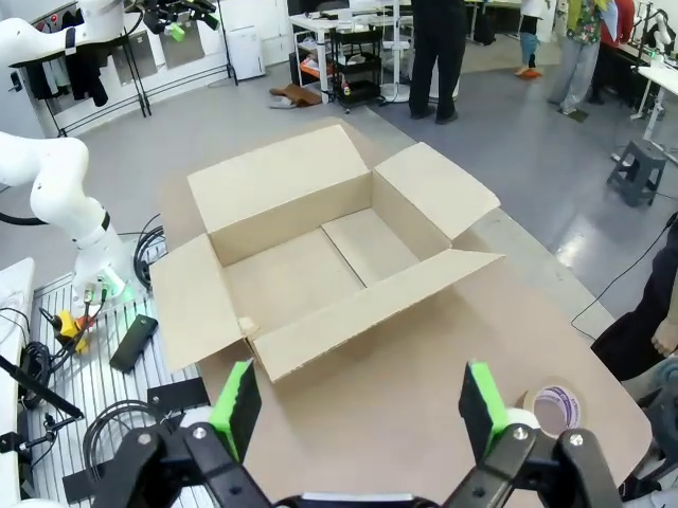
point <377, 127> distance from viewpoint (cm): 282
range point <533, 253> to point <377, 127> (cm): 157
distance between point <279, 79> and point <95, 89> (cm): 192
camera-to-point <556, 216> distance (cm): 209
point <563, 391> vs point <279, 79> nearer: point <563, 391>
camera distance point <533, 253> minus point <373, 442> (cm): 140
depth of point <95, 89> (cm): 286
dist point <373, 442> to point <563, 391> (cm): 29
